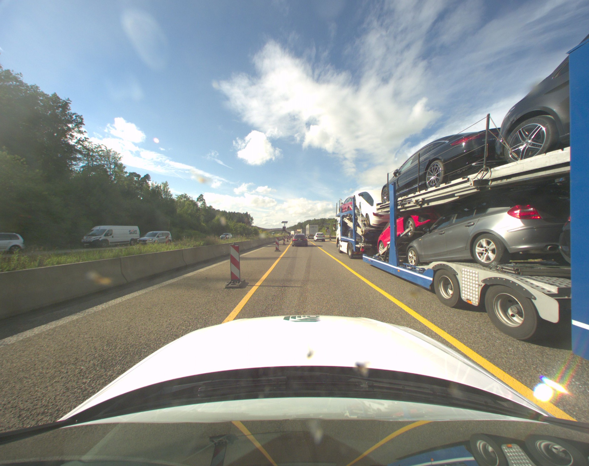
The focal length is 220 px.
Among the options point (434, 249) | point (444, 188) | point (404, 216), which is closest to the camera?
point (444, 188)

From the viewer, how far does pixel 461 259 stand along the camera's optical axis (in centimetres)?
468

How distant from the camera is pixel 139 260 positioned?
7647 millimetres

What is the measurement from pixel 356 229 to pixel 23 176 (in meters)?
32.3

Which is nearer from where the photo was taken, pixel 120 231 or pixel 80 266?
pixel 80 266

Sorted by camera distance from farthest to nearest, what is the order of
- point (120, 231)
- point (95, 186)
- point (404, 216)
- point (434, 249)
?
point (95, 186) > point (120, 231) > point (404, 216) > point (434, 249)

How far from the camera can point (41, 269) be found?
4.79 metres

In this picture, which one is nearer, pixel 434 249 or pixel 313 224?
pixel 434 249

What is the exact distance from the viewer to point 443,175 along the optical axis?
5.04m

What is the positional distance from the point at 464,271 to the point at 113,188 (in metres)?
42.0

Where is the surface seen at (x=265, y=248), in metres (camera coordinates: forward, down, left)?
(22.35, 1.67, 3.35)

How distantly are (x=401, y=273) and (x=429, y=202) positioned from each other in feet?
7.49

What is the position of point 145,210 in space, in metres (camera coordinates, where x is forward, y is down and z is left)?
(40.74, -3.86, 28.33)

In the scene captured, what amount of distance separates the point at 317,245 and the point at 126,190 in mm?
66117

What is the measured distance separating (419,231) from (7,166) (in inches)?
1351

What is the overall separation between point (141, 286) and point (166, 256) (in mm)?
3029

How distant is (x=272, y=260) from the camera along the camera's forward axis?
1238 cm

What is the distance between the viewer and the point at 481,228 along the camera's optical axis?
4210mm

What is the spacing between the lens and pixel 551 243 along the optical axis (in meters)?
3.20

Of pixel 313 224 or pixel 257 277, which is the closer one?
pixel 257 277

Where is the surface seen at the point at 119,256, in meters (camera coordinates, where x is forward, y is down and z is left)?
(7.06, 0.77, 5.74)

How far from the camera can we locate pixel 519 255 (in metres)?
3.51

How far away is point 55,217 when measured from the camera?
2387 cm
